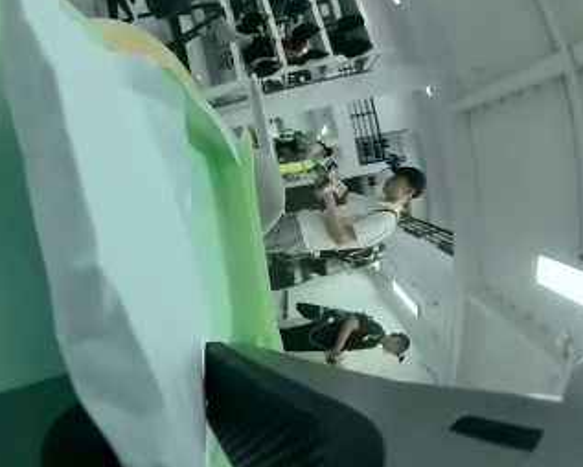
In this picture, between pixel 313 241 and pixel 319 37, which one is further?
pixel 319 37

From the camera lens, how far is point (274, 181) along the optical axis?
102.7 centimetres

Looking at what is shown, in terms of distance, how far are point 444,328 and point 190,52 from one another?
16.204 ft

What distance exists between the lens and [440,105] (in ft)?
9.590

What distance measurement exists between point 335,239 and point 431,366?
333.2 cm

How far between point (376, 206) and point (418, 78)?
2.008 m

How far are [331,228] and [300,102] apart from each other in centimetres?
175.7

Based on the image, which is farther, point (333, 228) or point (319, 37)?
point (319, 37)

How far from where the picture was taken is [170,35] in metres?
2.084

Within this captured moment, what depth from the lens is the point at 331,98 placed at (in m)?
2.811

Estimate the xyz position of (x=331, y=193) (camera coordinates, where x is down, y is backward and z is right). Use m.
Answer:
(-0.224, -1.646, 0.235)

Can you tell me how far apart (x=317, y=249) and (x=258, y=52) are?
5.995 feet

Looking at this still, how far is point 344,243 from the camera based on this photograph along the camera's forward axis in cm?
164.9

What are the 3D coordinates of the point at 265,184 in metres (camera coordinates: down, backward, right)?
(-0.177, -1.014, -0.089)

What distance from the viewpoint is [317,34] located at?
224.8 centimetres

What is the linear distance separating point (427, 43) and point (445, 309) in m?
3.486

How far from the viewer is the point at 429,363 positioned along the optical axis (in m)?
3.913

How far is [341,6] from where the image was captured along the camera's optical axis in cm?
237.2

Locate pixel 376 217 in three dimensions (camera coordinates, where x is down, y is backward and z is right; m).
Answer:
(-0.085, -1.661, 0.486)

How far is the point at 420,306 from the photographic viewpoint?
15.155 ft
